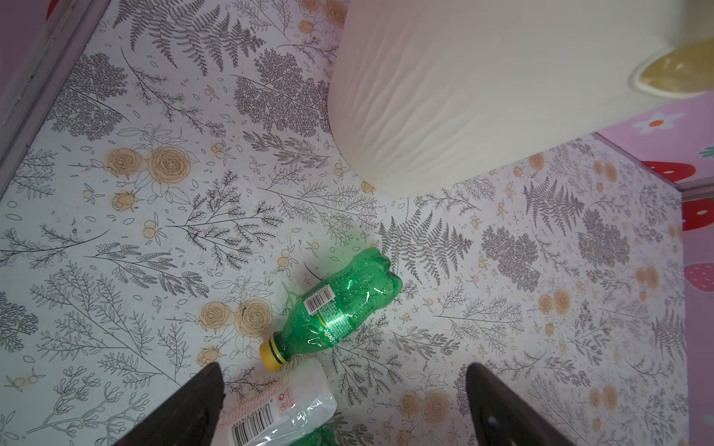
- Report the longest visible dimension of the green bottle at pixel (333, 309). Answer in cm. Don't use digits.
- sixteen centimetres
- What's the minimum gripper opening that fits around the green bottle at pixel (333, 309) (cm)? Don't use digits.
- six centimetres
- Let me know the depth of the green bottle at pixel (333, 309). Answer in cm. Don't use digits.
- twenty-five centimetres
